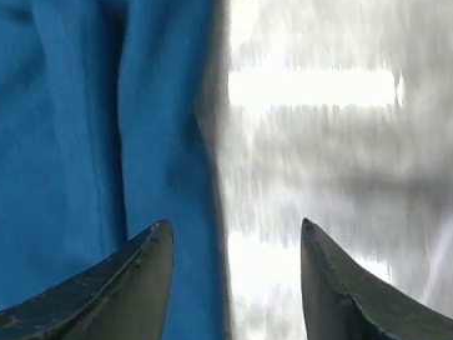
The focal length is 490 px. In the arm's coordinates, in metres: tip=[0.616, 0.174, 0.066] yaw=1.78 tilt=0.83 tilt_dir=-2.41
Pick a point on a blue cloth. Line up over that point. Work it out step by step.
Blue cloth: pixel (26, 36)
Where the gripper would land: (291, 203)
Gap right in the picture ≈ -0.122 m
Gap up in the picture ≈ 0.065 m
Picture right, in the arm's axes = (cos(yaw), sin(yaw)) = (cos(1.78), sin(1.78)) = (-0.208, 0.978)
Picture up, in the arm's axes = (-sin(yaw), cos(yaw)) = (-0.978, -0.208)
Move = gap right * picture right + gap up * picture up = -0.122 * (-0.208, 0.978) + 0.065 * (-0.978, -0.208) = (-0.038, -0.133) m
New position = tip + move = (0.616, 0.174) + (-0.038, -0.133) = (0.578, 0.041) m
Distance to move = sqrt((-0.038)^2 + (-0.133)^2) = 0.138 m
Lined up before moving (within 0.02 m)? 0.138 >= 0.02, so no
